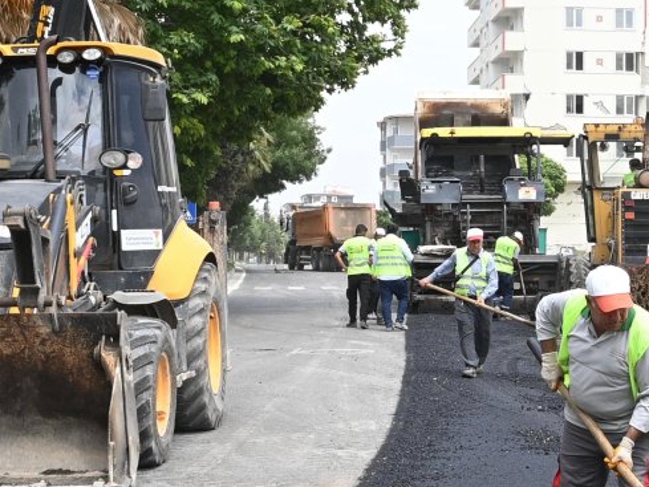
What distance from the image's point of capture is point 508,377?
577 inches

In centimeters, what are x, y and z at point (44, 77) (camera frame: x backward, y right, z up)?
(-928, -180, 107)

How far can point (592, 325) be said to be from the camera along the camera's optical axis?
623 cm

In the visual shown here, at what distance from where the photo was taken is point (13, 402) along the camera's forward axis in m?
7.82

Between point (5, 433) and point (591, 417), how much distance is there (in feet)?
10.8

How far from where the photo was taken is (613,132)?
24.4 m

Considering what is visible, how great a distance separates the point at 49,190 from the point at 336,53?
13965mm

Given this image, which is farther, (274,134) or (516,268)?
(274,134)

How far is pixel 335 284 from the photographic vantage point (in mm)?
37944

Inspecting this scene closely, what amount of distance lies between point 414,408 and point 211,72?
407 inches

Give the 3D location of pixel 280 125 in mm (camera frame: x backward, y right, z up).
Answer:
(-30169, -915, 2471)

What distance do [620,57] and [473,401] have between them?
64.6 metres

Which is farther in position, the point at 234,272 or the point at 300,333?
the point at 234,272

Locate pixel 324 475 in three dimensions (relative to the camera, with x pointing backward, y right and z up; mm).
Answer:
(-8743, 0, -1406)

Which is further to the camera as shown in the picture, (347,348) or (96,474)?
(347,348)

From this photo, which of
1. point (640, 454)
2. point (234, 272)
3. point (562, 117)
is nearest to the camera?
point (640, 454)

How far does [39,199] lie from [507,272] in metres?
11.4

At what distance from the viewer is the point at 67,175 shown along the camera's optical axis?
9.45 metres

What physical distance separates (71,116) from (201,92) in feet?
37.2

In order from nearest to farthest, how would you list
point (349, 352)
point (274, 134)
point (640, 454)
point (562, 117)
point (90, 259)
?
point (640, 454)
point (90, 259)
point (349, 352)
point (274, 134)
point (562, 117)

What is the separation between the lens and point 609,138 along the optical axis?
24408mm

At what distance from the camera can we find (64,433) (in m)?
7.85

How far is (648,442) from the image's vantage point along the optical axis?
6124mm
